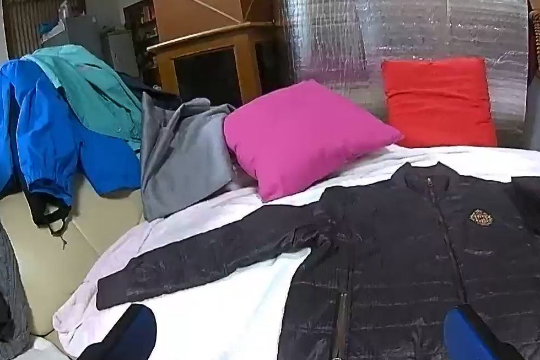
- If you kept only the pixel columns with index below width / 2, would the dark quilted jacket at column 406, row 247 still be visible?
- No.
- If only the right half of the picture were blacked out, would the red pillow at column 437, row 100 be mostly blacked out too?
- Yes.
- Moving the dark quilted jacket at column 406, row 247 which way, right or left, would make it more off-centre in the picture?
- Right.
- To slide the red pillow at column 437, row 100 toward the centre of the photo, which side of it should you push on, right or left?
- Right.
